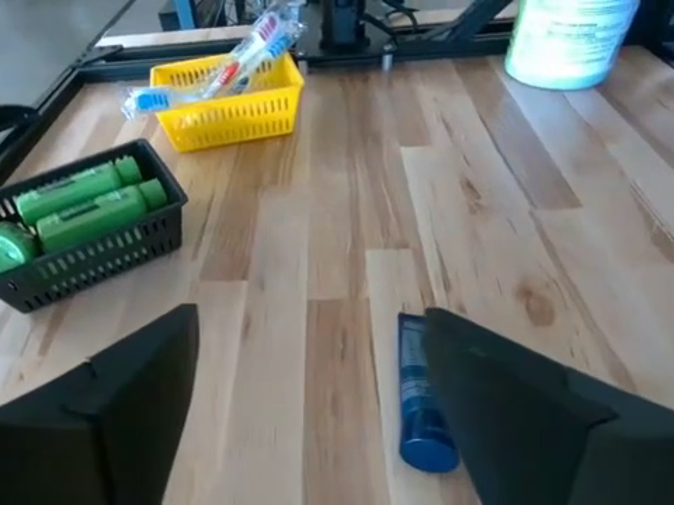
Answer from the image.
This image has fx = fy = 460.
- In camera depth, does carrying the yellow tray at pixel 230,119 to the blue tube at pixel 430,455 take it farther from the lens or closer to the lens? Format: JSON
- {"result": "closer"}
- In this photo, is the blue tube at pixel 430,455 on the right or the left side of the gripper? Format: JSON
- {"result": "right"}
- For the blue tube at pixel 430,455, the stationary target, which direction must the yellow tray at pixel 230,119 be moved horizontally in the image? Format: JSON
- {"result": "right"}
- In this image, which way should the gripper move vertically to get farther from the blue tube at pixel 430,455? Answer up or down. Format: JSON
- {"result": "up"}
- To be placed on the blue tube at pixel 430,455, does the yellow tray at pixel 230,119 have to go down or up in the frame? Format: JSON
- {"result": "down"}
